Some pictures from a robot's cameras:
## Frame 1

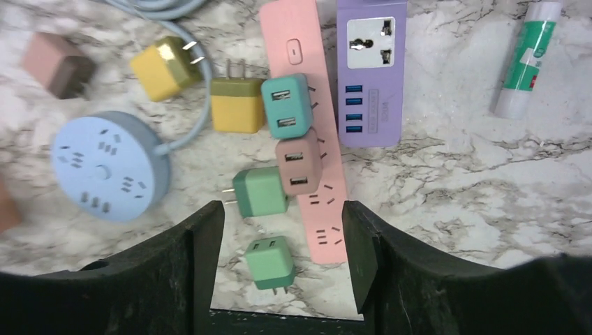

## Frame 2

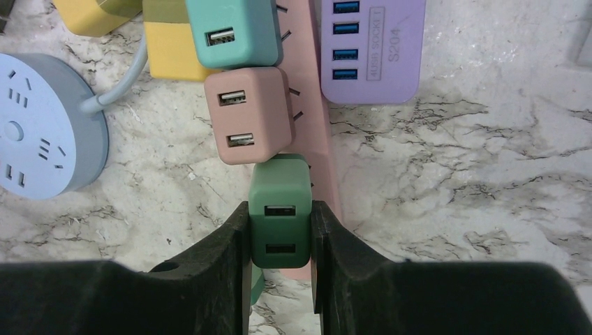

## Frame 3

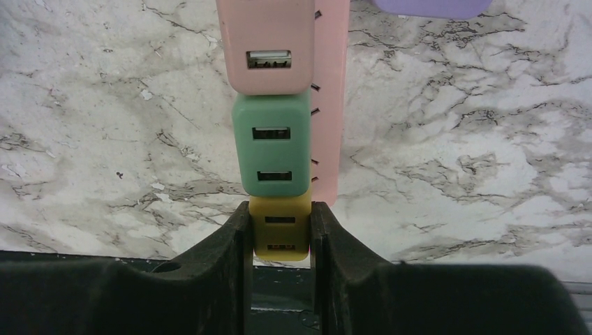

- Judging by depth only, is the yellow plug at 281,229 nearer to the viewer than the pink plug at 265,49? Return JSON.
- {"result": false}
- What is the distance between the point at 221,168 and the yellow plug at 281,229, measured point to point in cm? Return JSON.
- {"result_cm": 8.8}
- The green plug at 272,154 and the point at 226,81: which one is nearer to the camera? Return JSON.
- {"result": "green plug at 272,154"}
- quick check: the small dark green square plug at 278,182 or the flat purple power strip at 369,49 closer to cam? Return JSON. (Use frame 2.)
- {"result": "small dark green square plug"}
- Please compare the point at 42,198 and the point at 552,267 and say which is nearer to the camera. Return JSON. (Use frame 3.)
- {"result": "point at 42,198"}
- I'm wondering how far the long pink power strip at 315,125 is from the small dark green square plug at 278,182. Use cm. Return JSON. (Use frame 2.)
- {"result_cm": 5.7}
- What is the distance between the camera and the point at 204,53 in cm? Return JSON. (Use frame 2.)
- {"result_cm": 12.3}
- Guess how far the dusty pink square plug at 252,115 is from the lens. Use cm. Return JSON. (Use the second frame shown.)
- {"result_cm": 12.5}
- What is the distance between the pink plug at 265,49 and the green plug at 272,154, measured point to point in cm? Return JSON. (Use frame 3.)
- {"result_cm": 3.5}
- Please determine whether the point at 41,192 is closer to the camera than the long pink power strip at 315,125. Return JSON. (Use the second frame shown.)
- {"result": false}
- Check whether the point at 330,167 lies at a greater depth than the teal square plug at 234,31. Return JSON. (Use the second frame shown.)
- {"result": true}
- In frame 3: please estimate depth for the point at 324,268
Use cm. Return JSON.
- {"result_cm": 7.1}
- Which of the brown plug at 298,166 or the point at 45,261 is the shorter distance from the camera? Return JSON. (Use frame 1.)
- {"result": "brown plug at 298,166"}
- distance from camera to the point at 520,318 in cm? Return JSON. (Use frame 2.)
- {"result_cm": 3.1}
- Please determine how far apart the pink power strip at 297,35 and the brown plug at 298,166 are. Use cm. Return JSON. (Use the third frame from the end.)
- {"result_cm": 9.9}
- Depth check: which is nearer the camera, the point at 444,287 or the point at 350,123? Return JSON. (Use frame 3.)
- {"result": "point at 444,287"}
